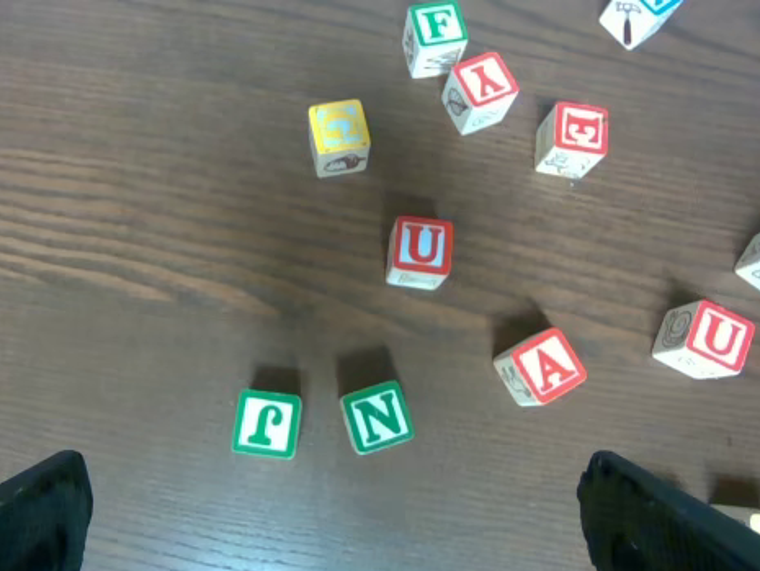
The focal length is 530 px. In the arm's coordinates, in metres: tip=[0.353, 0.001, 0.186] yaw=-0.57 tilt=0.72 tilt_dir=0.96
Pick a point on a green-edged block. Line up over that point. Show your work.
Green-edged block: at (380, 424)
Where the gripper would land: (312, 455)
Error right in the image ≈ 0.032 m
Error up in the image ≈ 0.016 m
Image right, in the arm's axes = (cos(yaw), sin(yaw)) = (cos(-0.57), sin(-0.57)) = (0.842, -0.540)
Image up, in the arm's axes = (-sin(yaw), cos(yaw)) = (0.540, 0.842)
Move = error right × image right + error up × image up = 0.032 × (0.842, -0.540) + 0.016 × (0.540, 0.842) = (0.036, -0.004) m
Target = tip + move = (0.353, 0.001) + (0.036, -0.004) = (0.389, -0.003) m
Distance to move = √(0.036² + (-0.004)²) = 0.036 m
Lined up already (within 0.02 m)? 0.036 ≥ 0.02, so no
